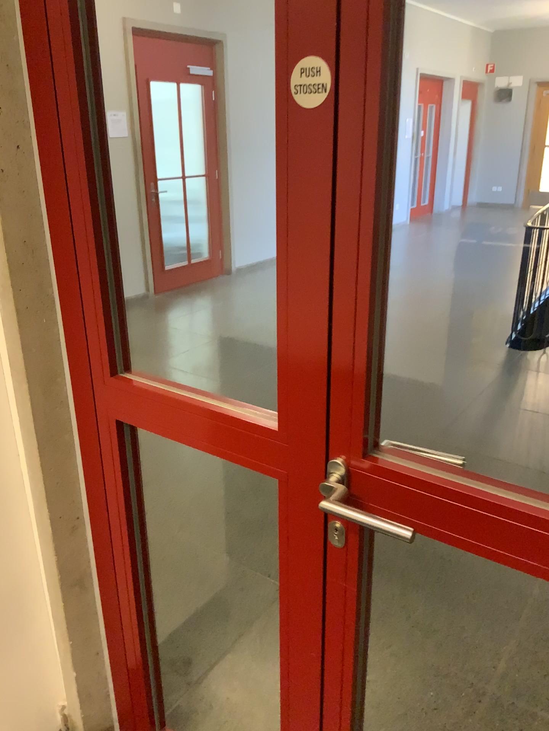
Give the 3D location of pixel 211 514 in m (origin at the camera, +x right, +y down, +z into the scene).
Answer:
(-0.22, 0.55, 2.14)

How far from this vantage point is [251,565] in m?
2.34

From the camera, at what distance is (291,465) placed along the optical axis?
3.22 ft

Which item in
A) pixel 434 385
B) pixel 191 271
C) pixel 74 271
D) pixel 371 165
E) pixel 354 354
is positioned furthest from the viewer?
pixel 434 385

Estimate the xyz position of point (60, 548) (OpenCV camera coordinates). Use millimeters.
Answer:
(-499, 447, 1427)

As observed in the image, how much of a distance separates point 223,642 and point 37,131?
63.8 inches

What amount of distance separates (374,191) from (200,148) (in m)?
1.04

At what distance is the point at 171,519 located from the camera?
1.87 m

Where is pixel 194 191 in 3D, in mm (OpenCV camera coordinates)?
(-220, -465, 1703)

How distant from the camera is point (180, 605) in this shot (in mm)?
2037

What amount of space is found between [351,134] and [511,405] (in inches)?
127

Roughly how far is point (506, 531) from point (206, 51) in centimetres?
144

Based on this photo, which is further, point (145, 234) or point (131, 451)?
point (145, 234)

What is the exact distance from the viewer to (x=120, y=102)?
1456 millimetres

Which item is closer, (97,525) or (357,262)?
(357,262)

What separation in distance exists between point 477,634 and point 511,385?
220cm

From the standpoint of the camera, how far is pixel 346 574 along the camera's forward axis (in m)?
0.98

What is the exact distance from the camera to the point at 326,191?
0.80m

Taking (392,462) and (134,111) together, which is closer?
(392,462)

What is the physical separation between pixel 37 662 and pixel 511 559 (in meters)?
1.31

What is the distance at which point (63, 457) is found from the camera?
134cm

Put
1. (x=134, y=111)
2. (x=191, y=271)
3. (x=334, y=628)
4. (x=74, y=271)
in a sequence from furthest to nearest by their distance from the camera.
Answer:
(x=191, y=271) → (x=134, y=111) → (x=74, y=271) → (x=334, y=628)

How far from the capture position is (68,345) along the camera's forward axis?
4.11 feet
